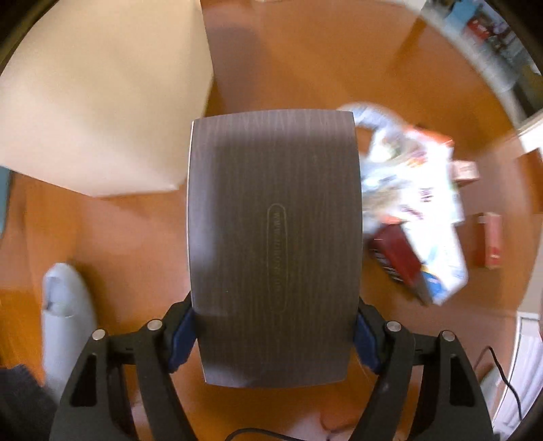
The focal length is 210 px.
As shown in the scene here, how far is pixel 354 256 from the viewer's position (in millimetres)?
92

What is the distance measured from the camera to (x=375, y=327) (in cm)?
7.4

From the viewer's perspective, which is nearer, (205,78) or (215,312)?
(215,312)

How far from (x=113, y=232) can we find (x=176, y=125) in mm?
143

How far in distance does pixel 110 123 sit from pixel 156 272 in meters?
0.15

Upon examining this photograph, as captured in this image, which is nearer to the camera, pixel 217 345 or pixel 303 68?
pixel 217 345

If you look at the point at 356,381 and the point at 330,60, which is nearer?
the point at 356,381

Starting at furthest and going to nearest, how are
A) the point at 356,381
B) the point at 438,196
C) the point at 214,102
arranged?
the point at 214,102
the point at 356,381
the point at 438,196

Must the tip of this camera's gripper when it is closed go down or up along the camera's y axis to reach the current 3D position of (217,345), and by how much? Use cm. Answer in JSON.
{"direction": "down", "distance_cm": 2.5}

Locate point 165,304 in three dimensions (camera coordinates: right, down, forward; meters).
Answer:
(-0.108, 0.078, 0.187)

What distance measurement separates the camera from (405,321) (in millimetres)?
188

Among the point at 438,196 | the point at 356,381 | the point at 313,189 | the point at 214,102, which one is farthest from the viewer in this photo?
the point at 214,102

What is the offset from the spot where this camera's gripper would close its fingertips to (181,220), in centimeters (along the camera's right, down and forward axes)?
(-8.8, -4.3, 6.7)

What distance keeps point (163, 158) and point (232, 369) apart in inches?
6.44

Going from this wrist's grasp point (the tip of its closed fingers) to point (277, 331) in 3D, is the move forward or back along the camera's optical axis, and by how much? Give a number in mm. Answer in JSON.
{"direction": "back", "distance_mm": 38}

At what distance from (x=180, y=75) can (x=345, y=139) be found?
0.16 m

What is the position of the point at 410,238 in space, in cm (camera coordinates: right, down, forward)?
(13.3, 0.9, 16.5)

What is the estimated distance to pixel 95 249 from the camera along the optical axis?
0.19 metres

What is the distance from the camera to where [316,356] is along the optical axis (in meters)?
0.09

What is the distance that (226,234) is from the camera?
3.64 inches

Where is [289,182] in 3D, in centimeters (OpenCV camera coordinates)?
(0.9, -2.1, 9.1)

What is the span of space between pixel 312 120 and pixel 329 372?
0.428 ft

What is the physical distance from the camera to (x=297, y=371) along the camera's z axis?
0.303ft

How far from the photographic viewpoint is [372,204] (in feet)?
0.59

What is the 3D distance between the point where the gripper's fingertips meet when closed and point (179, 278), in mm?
109

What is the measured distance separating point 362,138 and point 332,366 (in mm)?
230

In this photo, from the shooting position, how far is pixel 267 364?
93mm
